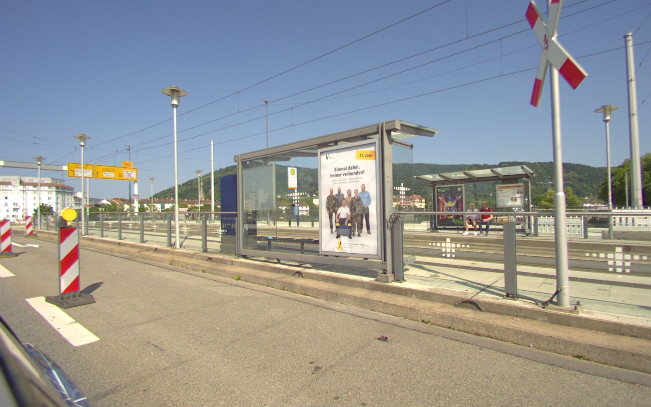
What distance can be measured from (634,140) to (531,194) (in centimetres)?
830

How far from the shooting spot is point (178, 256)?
9.07 meters

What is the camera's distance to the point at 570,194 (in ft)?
11.8

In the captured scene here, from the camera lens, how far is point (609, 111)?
11.6 m

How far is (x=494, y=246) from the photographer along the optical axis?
11040 mm

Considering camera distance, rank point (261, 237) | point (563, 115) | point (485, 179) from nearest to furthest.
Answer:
point (563, 115)
point (261, 237)
point (485, 179)

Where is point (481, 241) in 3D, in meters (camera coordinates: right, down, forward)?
(5.71, 1.35, 11.98)

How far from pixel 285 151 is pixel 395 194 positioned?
246cm

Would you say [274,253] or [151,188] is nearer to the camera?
[274,253]

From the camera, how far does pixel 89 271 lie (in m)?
8.08

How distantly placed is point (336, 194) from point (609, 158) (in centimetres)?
1130

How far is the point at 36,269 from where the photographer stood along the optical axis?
8.69 meters

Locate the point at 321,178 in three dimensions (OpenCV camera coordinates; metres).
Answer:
(0.01, -0.41, 5.97)

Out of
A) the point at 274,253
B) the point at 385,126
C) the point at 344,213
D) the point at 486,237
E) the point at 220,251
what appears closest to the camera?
the point at 385,126

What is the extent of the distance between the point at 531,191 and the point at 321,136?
10.7m

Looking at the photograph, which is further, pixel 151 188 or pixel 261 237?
pixel 151 188

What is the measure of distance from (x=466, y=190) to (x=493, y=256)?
6.63m

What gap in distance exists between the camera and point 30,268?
29.0 ft

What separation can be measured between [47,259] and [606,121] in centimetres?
1877

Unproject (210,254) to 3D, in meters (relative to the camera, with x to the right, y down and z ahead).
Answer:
(-2.80, 1.29, 8.58)

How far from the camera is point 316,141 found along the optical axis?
6040mm

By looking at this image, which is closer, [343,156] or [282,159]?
[343,156]

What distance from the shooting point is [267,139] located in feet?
112
